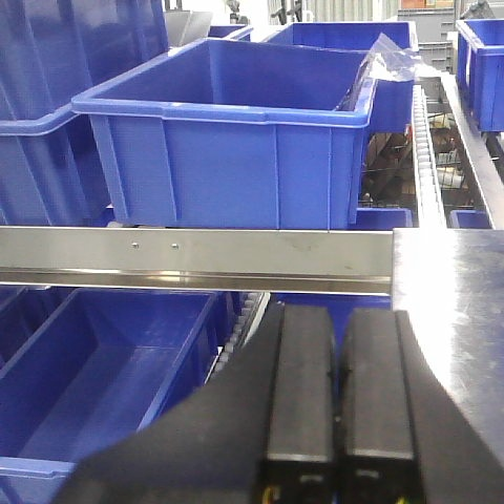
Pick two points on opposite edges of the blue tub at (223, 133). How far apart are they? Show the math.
Physical span ≈ 31.6 cm
Edge pixels: (94, 130), (367, 137)
Apparent span = √((367 − 94)² + (137 − 130)²) = 273 px
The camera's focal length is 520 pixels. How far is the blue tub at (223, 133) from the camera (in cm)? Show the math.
Distance = focal length × physical span ÷ apparent span = 520 × 31.6 ÷ 273 = 60.2 cm
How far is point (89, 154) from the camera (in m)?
0.71
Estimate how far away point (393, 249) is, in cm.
56.4
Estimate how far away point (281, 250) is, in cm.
66.4
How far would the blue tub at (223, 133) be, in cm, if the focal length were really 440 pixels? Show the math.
Distance = focal length × physical span ÷ apparent span = 440 × 31.6 ÷ 273 = 50.9 cm
